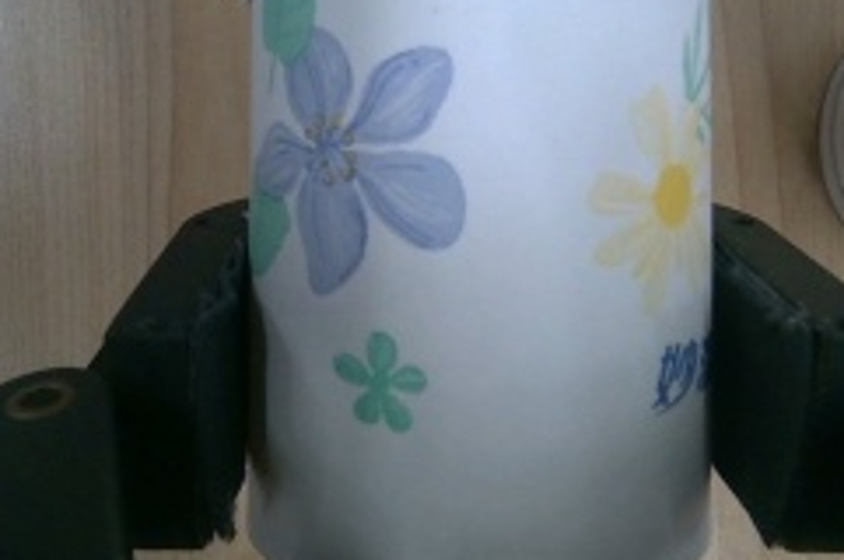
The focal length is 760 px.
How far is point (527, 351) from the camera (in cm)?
6.7
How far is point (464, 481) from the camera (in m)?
0.068
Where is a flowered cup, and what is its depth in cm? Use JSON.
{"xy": [478, 75], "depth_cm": 6.5}
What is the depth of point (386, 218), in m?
0.067
